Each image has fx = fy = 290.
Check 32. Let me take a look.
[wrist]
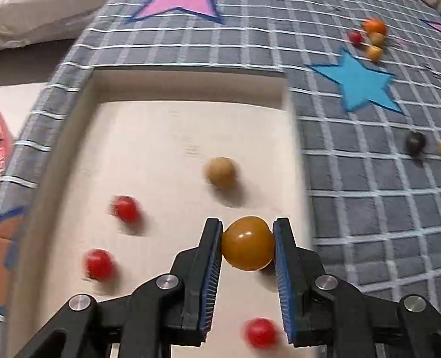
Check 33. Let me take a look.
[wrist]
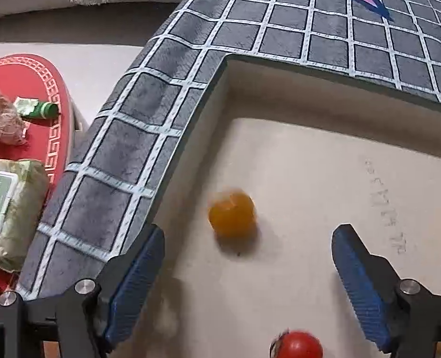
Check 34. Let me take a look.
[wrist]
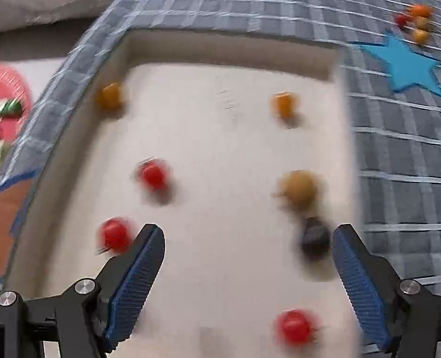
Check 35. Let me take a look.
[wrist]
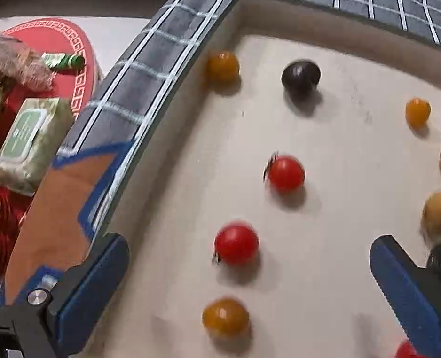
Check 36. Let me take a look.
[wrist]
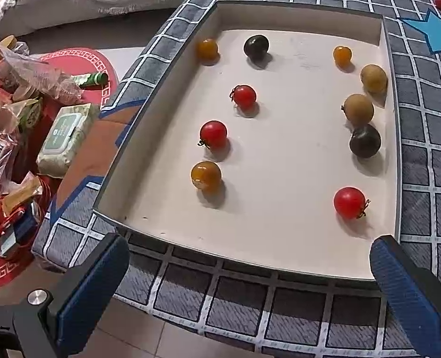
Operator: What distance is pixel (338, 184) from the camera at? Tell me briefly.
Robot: 0.208 m or so.
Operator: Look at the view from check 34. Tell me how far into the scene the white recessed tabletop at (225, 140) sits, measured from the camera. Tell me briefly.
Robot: About 0.218 m.
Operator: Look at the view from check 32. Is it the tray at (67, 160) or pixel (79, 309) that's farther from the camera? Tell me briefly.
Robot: Probably the tray at (67, 160).
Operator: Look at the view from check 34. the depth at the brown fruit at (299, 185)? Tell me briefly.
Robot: 0.176 m from the camera.
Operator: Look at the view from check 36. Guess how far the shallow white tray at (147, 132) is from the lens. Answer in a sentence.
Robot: The camera is 0.250 m from the shallow white tray at (147, 132).
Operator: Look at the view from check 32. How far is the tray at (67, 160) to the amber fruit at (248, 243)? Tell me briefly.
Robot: 0.203 m
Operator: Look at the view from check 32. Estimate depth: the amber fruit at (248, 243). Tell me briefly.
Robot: Maybe 0.110 m.
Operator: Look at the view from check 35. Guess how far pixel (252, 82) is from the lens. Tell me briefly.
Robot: Estimated at 0.203 m.
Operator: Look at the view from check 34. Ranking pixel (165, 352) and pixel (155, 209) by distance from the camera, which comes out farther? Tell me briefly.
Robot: Probably pixel (155, 209).
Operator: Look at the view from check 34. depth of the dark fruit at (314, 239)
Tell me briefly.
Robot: 0.159 m.
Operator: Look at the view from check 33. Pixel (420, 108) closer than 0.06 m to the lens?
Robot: no
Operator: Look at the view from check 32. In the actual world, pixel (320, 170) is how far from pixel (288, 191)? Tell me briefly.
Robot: 0.039 m
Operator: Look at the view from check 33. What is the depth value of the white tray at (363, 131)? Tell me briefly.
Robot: Somewhere near 0.165 m.
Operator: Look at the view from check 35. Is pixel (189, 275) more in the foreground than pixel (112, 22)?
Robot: yes
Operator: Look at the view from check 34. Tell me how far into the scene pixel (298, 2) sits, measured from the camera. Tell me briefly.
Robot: 0.326 m.
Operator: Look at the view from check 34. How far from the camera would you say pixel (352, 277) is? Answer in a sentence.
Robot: The depth is 0.089 m.
